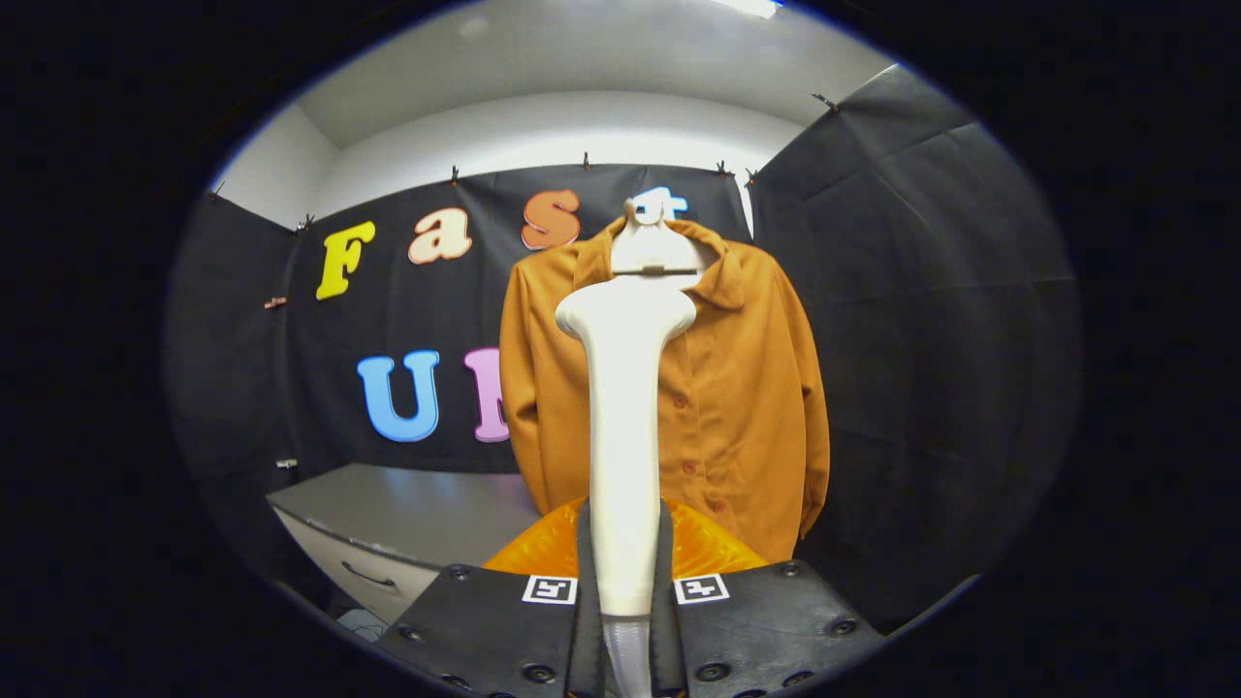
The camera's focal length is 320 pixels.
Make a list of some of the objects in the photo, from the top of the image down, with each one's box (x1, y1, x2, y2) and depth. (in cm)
1. black curtain: [276, 165, 749, 477], 80.2 cm
2. orange letter: [522, 189, 581, 250], 93.1 cm
3. white clothes hanger: [611, 199, 717, 276], 41.6 cm
4. yellow letter: [408, 207, 472, 264], 85.4 cm
5. brown button-up shirt: [498, 217, 829, 562], 38.3 cm
6. pink letter: [463, 348, 509, 442], 86.6 cm
7. blue letter: [357, 350, 439, 442], 77.5 cm

